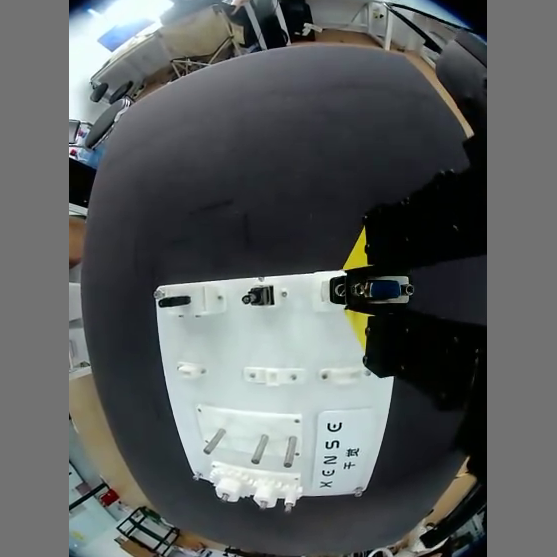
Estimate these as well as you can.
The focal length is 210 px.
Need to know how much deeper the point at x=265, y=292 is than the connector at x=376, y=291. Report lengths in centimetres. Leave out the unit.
8.5
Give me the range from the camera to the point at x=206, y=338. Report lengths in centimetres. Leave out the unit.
20.2
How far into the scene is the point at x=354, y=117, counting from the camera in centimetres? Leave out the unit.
19.5
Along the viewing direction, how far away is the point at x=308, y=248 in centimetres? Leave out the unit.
19.8
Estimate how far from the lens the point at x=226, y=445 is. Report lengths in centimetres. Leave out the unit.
18.8
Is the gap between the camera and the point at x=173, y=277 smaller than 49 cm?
Yep.
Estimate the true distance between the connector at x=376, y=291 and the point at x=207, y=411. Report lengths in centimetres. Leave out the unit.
21.4
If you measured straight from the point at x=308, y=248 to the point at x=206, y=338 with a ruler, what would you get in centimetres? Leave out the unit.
13.6
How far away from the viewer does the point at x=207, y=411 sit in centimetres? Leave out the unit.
19.3
